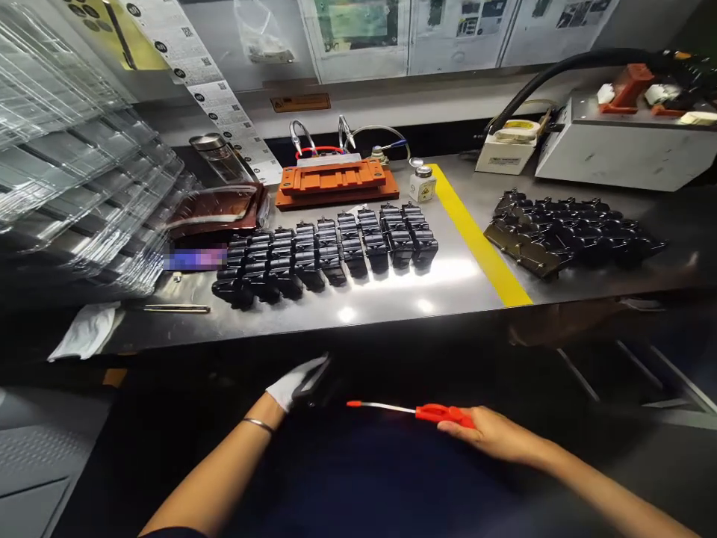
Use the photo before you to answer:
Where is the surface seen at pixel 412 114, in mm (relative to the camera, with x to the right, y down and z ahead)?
(149, -552, 614)

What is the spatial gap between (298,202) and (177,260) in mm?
331

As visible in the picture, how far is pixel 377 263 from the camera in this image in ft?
1.51

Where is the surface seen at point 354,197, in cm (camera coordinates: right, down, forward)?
(-0.8, -25.7, 63.0)

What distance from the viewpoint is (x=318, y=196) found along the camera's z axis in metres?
0.63

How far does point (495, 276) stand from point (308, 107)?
72.3cm

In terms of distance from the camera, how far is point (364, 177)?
59.3 centimetres

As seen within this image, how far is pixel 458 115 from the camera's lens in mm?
607

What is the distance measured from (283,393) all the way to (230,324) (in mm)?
193

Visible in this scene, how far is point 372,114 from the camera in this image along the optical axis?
61.8 cm

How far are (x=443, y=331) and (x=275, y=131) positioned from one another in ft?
4.54

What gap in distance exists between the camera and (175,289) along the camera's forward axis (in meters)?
0.57

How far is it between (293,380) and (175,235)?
19.76 inches

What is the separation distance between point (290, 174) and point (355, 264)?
0.40m

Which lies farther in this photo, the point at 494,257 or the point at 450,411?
the point at 494,257

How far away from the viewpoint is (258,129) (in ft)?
2.16

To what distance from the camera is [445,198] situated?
606mm

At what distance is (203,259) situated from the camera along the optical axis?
1.806 feet

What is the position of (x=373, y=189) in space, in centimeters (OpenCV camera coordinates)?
(4.2, -28.1, 62.1)
